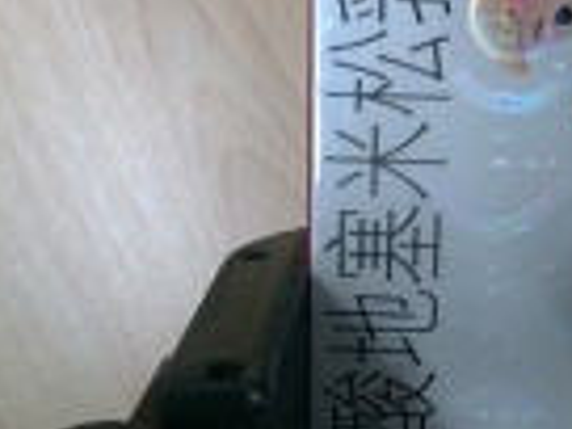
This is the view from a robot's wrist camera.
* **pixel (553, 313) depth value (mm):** 89
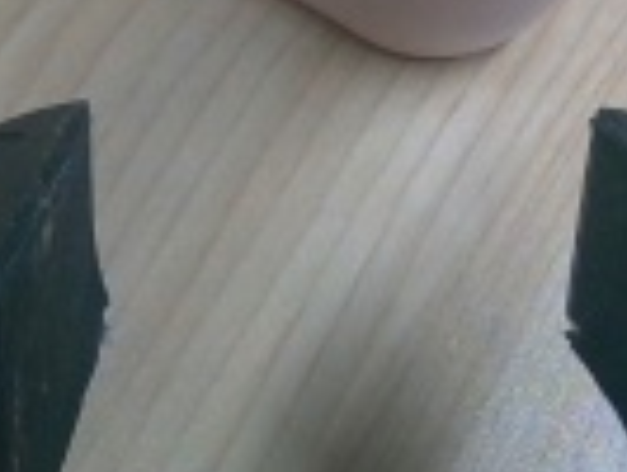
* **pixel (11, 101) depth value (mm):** 152
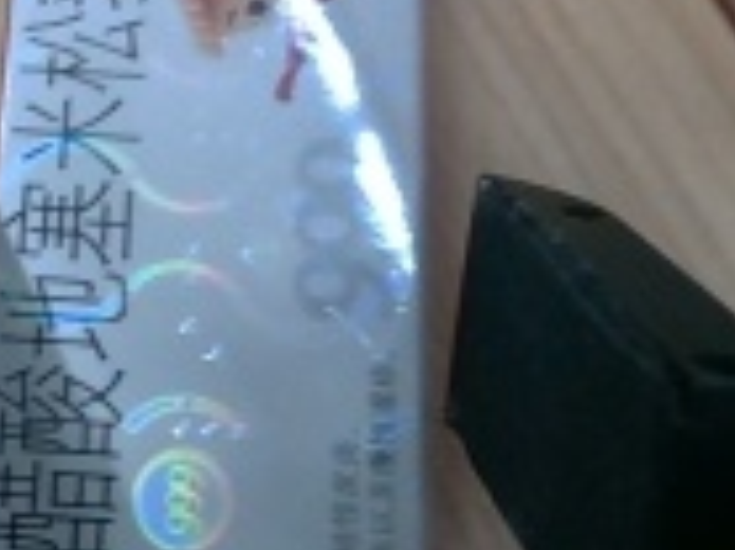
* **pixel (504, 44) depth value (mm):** 140
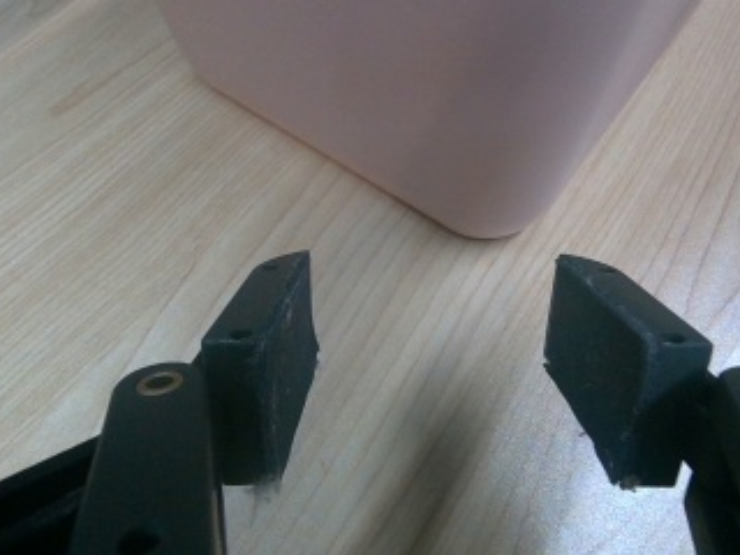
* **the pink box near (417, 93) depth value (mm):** 116
